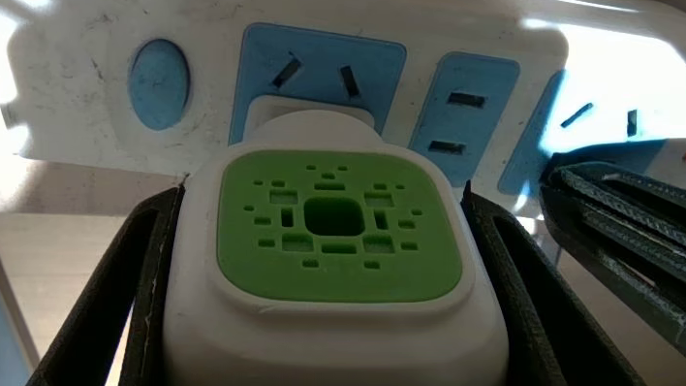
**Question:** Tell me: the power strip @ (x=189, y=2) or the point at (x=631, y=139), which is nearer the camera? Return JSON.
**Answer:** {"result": "power strip @ (x=189, y=2)"}

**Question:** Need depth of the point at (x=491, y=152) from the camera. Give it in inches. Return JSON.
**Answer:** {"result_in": 6.4}

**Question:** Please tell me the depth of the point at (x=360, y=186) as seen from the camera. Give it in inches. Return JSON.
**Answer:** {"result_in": 3.8}

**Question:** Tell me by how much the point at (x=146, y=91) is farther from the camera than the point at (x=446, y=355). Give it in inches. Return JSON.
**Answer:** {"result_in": 2.4}

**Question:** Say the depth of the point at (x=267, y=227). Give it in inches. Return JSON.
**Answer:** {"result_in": 3.5}

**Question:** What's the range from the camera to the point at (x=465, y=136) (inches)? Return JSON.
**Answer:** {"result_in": 6.2}

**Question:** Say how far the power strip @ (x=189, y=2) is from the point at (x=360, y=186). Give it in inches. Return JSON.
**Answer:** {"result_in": 2.5}

